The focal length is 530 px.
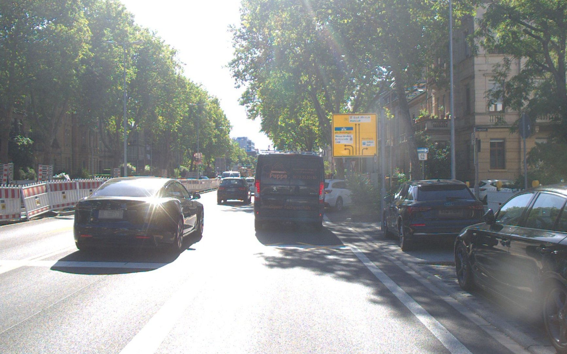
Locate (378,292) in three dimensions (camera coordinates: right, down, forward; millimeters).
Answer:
(1269, 1478, 7023)

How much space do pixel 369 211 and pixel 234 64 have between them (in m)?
26.2

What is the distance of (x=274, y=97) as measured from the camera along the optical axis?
135 ft

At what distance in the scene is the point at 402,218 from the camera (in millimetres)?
11547

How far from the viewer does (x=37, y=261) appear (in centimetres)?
921

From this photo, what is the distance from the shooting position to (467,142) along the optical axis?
126 feet

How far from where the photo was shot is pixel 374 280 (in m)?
7.84

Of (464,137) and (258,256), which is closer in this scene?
(258,256)

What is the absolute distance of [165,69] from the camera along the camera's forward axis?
69.0m

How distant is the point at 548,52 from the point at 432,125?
61.9ft

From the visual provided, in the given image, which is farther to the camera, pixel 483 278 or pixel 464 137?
pixel 464 137

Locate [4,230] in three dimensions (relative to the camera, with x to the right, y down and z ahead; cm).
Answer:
(-711, 129, 1365)

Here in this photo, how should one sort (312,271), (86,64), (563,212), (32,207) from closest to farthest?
(563,212) → (312,271) → (32,207) → (86,64)

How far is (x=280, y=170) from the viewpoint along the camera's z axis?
14681 millimetres

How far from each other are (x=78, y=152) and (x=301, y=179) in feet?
237

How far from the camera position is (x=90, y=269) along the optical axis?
874 cm

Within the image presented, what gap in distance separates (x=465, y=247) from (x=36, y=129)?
58.2 meters

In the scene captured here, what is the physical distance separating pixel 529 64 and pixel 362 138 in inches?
668

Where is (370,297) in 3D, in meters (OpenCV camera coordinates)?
(1.13, 1.48, 6.81)

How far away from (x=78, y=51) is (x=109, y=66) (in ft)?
25.8

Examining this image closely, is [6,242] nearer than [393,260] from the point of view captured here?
No

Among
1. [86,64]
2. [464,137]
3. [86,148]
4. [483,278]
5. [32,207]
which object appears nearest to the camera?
[483,278]

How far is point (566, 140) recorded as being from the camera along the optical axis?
22.4m
